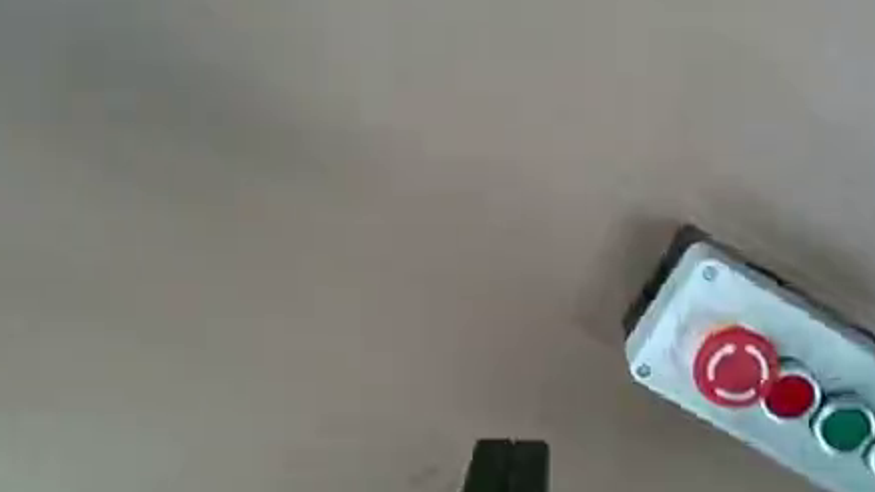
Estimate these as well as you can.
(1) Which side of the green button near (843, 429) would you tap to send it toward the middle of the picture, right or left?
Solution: right
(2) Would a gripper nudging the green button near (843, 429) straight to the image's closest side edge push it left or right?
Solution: right
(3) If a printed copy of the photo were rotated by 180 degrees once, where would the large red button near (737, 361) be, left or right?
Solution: left
